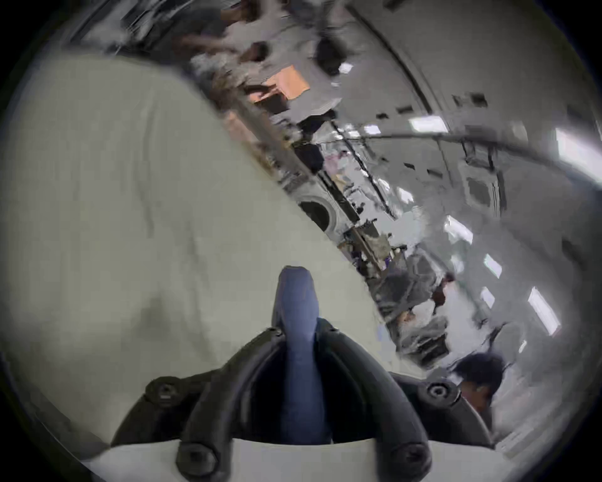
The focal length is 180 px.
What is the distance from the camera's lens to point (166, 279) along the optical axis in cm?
22.5

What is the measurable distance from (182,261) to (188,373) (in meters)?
0.189

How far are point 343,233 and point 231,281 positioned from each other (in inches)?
56.46

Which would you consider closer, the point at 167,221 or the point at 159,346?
the point at 159,346

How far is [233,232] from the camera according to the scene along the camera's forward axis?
45.8 centimetres

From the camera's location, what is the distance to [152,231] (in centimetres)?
25.1

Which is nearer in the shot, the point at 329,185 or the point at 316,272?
the point at 316,272

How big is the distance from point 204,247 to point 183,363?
231 mm

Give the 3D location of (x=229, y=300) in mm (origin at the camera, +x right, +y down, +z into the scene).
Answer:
(-133, 108, 301)

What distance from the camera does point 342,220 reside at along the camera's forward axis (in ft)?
5.191

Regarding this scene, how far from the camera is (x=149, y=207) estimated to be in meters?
0.269

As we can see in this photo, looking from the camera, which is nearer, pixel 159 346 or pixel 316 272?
pixel 159 346

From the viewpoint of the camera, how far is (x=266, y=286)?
16.25 inches

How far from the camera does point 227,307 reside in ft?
0.947

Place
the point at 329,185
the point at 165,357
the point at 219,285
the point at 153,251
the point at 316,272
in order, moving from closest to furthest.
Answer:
the point at 165,357
the point at 153,251
the point at 219,285
the point at 316,272
the point at 329,185

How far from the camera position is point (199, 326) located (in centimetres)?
22.4

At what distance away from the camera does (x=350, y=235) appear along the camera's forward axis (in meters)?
1.672

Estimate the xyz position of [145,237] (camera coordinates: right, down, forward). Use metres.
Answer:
(-0.267, -0.007, 0.231)

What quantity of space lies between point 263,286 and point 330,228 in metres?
1.294

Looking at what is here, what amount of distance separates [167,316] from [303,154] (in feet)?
4.404

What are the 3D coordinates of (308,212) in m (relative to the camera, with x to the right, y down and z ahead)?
(0.058, -0.255, 1.529)

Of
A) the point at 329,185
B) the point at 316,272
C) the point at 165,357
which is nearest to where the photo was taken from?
the point at 165,357

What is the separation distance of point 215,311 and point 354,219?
1.499 metres
